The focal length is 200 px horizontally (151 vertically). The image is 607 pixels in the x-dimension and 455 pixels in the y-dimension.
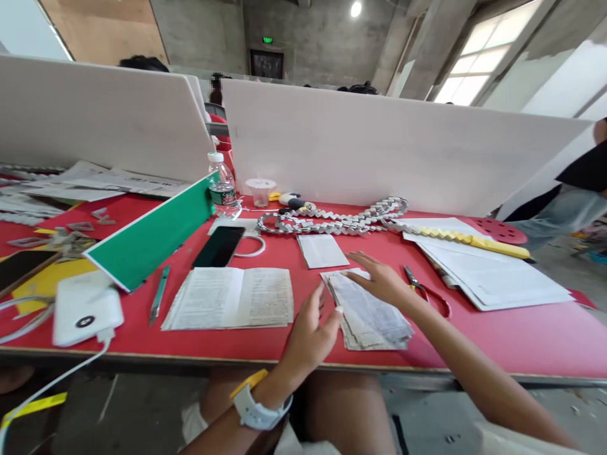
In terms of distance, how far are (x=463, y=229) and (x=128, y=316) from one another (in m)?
0.870

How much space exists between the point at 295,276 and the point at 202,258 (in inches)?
13.96

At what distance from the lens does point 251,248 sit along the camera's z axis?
47.5 centimetres

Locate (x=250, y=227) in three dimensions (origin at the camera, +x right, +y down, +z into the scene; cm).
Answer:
(-14.7, 0.1, 54.4)

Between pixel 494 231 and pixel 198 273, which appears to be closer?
pixel 198 273

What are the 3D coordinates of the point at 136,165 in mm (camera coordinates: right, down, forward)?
(-632, -310, 754)

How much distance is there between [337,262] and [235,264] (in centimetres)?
23.0

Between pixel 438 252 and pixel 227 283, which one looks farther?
pixel 438 252

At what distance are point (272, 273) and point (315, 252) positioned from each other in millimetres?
126

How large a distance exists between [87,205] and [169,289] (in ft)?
1.390

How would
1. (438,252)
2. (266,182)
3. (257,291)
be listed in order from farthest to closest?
(266,182), (438,252), (257,291)

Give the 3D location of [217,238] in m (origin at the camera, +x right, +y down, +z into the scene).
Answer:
(-0.274, 0.046, 0.632)

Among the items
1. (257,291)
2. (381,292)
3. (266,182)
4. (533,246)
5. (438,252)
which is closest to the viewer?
(381,292)

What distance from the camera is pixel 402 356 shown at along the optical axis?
30.5cm

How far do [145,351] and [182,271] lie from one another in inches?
6.74

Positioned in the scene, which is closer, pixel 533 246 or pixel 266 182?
pixel 266 182

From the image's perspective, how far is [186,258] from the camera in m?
0.437

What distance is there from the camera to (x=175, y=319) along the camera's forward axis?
0.318 m

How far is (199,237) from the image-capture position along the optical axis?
0.493 m

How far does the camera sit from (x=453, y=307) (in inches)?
15.36

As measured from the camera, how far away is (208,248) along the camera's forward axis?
62.9 cm

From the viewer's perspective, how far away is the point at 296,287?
392 millimetres

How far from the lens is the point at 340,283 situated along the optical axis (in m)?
0.401
